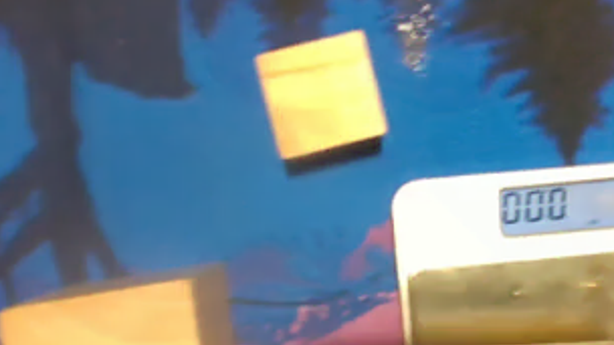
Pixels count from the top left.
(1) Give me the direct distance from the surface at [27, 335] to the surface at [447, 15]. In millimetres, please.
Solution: 152 millimeters
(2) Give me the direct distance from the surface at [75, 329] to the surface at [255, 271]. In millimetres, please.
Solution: 64 millimeters
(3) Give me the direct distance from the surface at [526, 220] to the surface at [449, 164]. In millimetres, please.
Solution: 30 millimeters
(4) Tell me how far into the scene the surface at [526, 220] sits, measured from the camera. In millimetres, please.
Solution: 271 millimeters
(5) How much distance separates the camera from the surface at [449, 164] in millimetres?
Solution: 282 millimeters
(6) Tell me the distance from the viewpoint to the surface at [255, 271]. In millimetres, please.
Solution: 285 millimeters
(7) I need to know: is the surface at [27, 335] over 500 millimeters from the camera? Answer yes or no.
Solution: no
